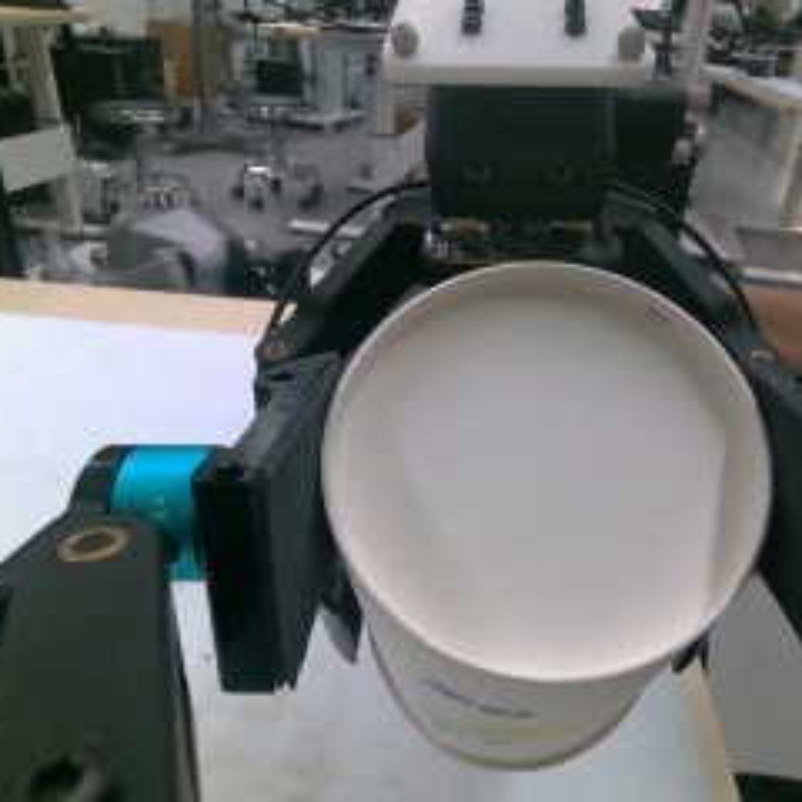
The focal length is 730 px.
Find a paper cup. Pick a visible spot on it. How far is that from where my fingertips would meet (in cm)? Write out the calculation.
Where the fingertips would meet: pixel (533, 448), depth: about 11.4 cm
Paper cup: pixel (546, 462), depth: about 8.0 cm
Ahead = object depth - fingertip depth = 8.0 - 11.4 = -3.4 cm
Right of the fingertips: about -0.1 cm
Down from the fingertips: about -0.1 cm
Total distance = sqrt(ahead^2 + right^2 + down^2) = sqrt((-3.4)^2 + (-0.1)^2 + (-0.1)^2) = 3.4 cm
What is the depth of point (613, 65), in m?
0.140
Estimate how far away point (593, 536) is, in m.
0.076
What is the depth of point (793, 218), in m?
3.510
